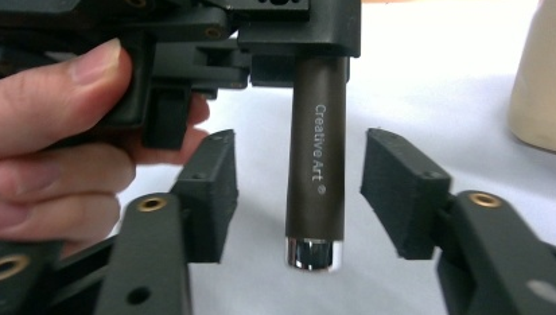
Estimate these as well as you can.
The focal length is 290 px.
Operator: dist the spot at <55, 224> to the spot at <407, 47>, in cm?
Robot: 29.5 centimeters
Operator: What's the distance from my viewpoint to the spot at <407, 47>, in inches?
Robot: 10.9 inches
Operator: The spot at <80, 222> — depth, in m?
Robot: 0.097 meters
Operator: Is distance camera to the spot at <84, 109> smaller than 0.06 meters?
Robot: no
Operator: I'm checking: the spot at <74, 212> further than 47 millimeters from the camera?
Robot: yes
